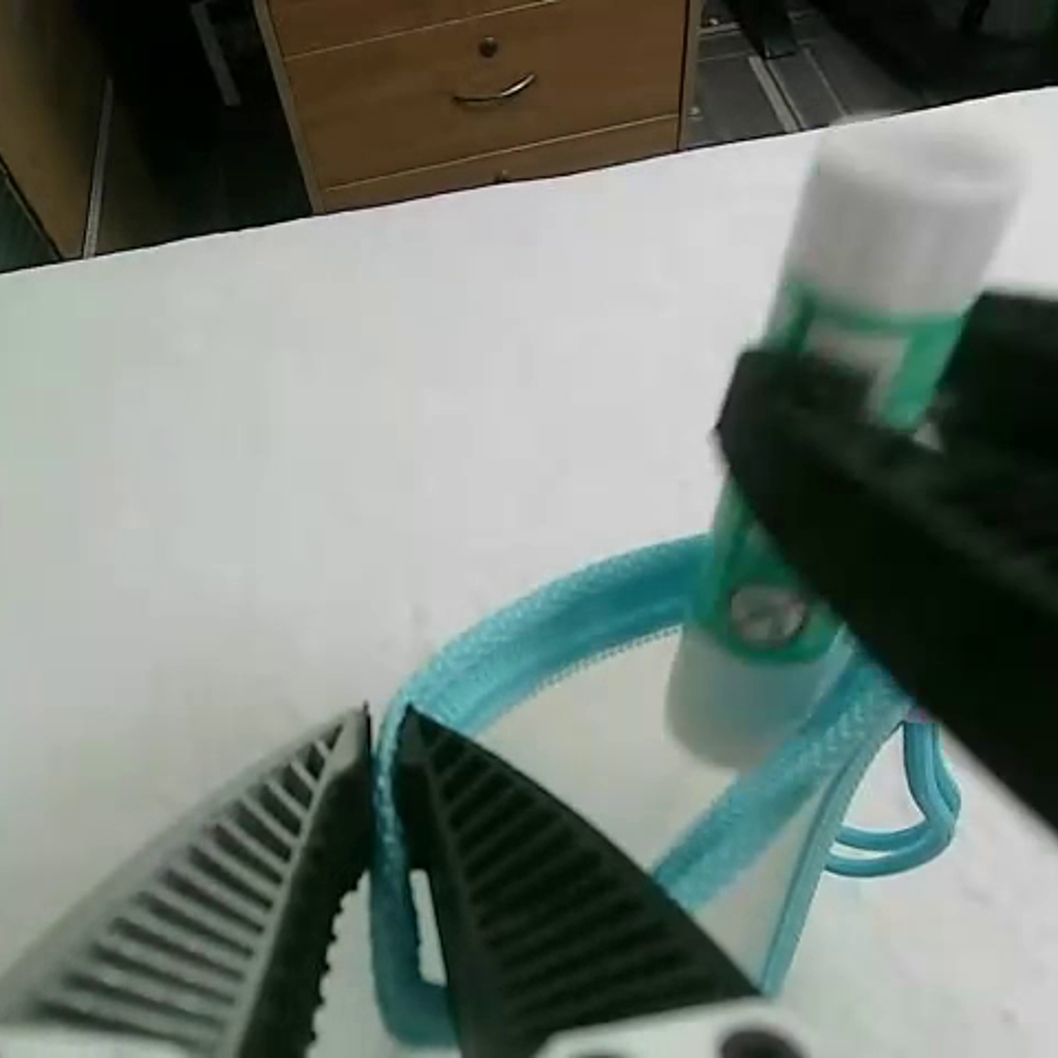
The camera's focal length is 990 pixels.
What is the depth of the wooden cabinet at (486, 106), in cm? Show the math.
True size ≈ 49.4 cm
Edges: (285, 106), (686, 106)
Size in pixels = 686 − 285 = 401 px
Distance = focal length × true size ÷ size in pixels = 990 × 49.4 ÷ 401 = 122.0 cm
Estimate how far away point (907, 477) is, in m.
0.087
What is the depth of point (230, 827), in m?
0.104
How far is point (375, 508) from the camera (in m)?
0.376
